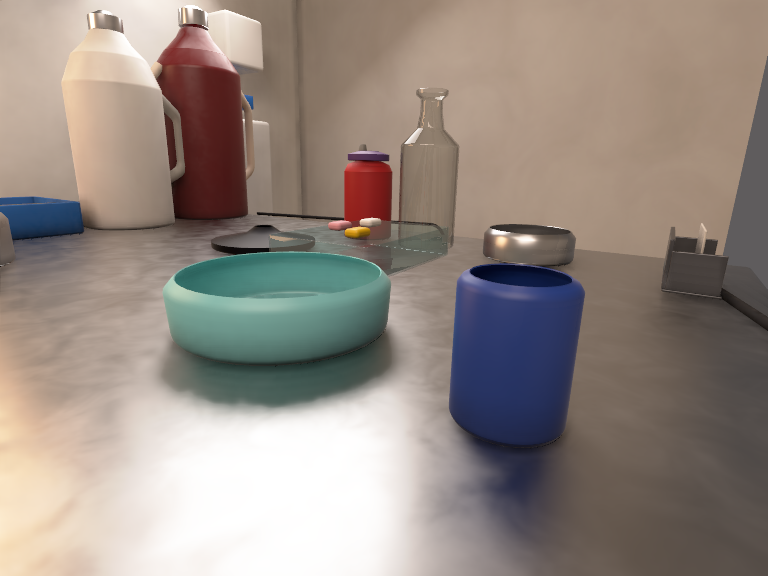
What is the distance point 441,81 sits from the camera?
216.0cm

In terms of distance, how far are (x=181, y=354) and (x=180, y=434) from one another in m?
0.17

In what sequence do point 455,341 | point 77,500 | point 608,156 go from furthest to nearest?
point 608,156, point 455,341, point 77,500

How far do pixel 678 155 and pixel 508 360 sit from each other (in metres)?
1.84

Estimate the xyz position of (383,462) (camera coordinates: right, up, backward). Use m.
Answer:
(0.000, -0.127, -0.324)

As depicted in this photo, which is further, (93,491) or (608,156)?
(608,156)

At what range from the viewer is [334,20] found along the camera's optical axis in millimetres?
2399

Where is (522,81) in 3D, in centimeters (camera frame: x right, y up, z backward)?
(61.0, 90.9, -196.8)

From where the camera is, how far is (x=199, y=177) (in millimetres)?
1600

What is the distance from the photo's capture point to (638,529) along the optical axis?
26.9 cm

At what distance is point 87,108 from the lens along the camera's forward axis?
126.0 cm

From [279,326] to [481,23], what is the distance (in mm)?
2052

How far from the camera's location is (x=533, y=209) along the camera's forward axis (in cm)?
205.9

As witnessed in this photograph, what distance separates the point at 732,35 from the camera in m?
1.57

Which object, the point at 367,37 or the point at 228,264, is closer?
the point at 228,264

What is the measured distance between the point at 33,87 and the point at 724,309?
2.09 meters

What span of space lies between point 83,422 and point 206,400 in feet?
0.31

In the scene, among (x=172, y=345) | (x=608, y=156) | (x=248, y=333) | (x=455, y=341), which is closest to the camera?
(x=455, y=341)

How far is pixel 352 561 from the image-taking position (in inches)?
9.56

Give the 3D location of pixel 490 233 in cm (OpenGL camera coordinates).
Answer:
(25.0, 12.8, -104.8)

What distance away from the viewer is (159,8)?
188.0 centimetres

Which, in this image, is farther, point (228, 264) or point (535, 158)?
point (535, 158)

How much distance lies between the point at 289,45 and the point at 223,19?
620 mm
